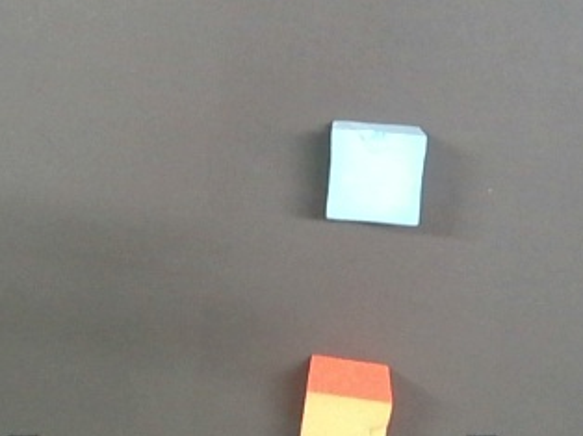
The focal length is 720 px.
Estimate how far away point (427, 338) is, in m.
0.552
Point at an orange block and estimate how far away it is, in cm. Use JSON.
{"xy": [349, 396], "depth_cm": 51.0}
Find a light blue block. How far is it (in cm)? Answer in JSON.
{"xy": [375, 179], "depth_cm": 46.4}
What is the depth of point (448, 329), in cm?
54.9
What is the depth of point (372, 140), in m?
0.460
